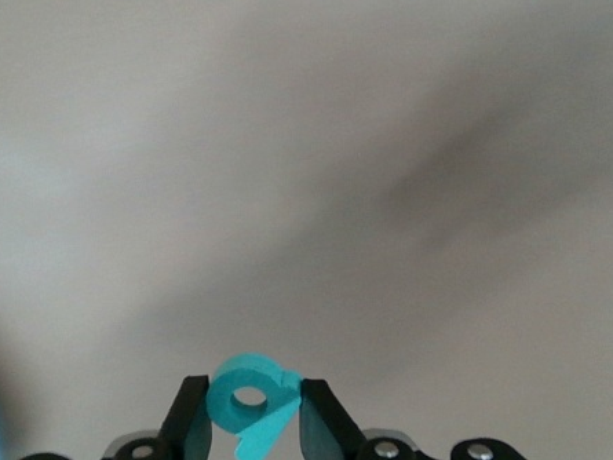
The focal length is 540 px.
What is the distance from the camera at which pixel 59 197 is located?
0.785 feet

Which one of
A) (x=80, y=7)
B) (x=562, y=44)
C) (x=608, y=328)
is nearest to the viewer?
(x=562, y=44)

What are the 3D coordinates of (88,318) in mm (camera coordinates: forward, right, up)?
(272, -111, -45)

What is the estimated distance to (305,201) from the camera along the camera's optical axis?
218 millimetres

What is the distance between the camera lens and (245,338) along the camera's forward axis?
259 millimetres

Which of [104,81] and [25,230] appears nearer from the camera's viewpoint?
[104,81]

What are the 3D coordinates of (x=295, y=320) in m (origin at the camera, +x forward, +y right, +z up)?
(0.249, -0.005, -0.041)

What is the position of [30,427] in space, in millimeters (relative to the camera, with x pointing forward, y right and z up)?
(325, -168, -120)

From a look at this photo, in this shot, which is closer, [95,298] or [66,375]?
[95,298]

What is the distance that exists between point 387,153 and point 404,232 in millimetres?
34

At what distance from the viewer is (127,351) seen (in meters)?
0.279

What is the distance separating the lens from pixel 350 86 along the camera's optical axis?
0.193m

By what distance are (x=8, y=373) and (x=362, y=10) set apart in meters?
0.277

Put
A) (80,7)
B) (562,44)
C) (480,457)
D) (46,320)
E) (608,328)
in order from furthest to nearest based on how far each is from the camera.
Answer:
(46,320)
(608,328)
(80,7)
(562,44)
(480,457)

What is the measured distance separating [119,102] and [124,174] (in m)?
0.032

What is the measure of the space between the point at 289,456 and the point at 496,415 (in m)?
0.111

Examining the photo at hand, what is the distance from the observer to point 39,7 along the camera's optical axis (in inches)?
7.79

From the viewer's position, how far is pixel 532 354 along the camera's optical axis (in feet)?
0.770

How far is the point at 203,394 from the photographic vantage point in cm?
15.1

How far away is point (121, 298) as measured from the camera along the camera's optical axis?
262 millimetres

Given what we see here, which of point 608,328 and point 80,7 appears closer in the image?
point 80,7

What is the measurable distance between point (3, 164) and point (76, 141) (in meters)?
0.042

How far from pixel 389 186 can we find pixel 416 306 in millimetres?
58
